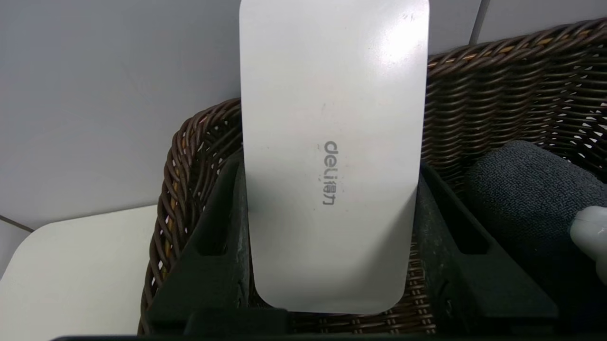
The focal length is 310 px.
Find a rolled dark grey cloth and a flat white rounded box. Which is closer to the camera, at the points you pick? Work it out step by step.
Rolled dark grey cloth: at (521, 189), depth ≈ 17.1 cm
Flat white rounded box: at (331, 94), depth ≈ 9.5 cm
Depths: 9.5 < 17.1
Closer to the camera: flat white rounded box
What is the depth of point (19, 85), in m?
0.18
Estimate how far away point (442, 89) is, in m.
0.18
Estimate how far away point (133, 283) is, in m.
0.25
